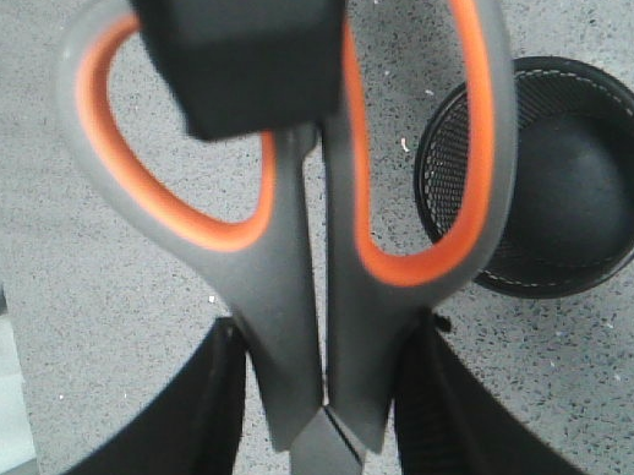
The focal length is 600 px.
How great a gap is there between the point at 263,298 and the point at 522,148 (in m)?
0.25

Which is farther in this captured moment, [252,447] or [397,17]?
[252,447]

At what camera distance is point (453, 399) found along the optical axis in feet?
0.28

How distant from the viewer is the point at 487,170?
10.0 cm

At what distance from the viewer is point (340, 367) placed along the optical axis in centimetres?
11.3

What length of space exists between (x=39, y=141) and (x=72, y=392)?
21.5 centimetres

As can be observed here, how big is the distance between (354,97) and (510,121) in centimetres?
2.7

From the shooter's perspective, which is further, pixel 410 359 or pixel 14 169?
pixel 14 169

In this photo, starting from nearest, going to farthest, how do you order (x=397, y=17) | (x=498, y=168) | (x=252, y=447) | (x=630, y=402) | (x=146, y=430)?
(x=146, y=430)
(x=498, y=168)
(x=630, y=402)
(x=397, y=17)
(x=252, y=447)

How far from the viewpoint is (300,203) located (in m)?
0.10

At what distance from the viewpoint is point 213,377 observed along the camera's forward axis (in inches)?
3.58

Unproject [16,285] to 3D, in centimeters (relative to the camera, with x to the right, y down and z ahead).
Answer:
(-26.4, 4.2, 54.3)

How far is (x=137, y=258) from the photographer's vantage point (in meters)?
0.47

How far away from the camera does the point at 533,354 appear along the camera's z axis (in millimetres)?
317

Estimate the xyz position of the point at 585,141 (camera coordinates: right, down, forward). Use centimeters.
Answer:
(13.5, -4.8, 30.0)

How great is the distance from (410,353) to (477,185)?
0.03m

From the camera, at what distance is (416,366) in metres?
0.10

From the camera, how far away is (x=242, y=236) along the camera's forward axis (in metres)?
0.10

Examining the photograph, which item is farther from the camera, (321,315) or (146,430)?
(321,315)

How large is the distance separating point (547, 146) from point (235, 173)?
207mm

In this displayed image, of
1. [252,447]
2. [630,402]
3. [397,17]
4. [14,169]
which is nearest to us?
[630,402]

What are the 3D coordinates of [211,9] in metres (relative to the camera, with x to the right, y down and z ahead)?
(-0.011, -0.024, 0.061)
